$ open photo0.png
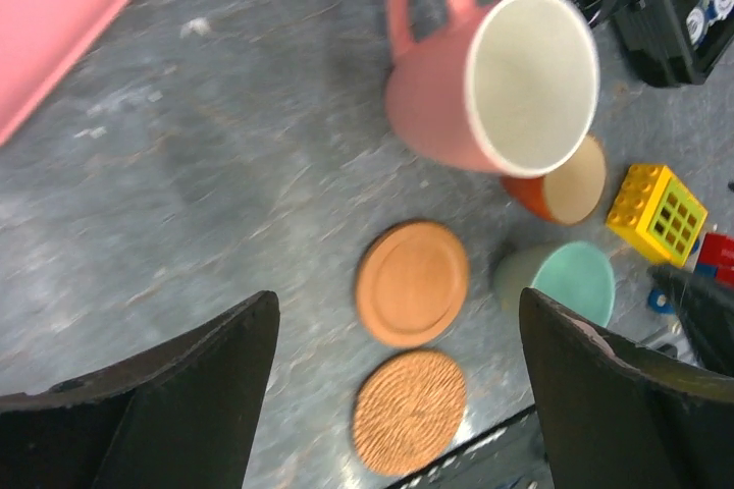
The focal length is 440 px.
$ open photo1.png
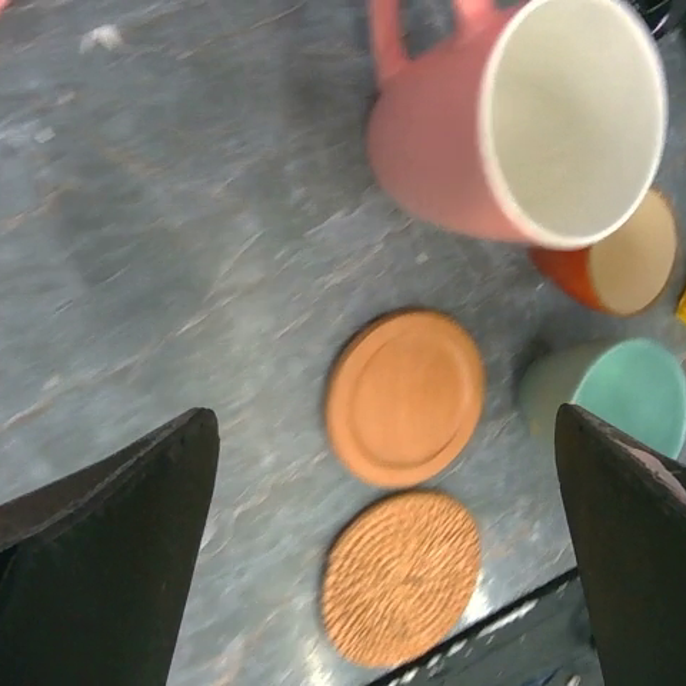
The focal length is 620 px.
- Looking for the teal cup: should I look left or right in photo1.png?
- Right.
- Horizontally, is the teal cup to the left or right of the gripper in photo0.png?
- Right.
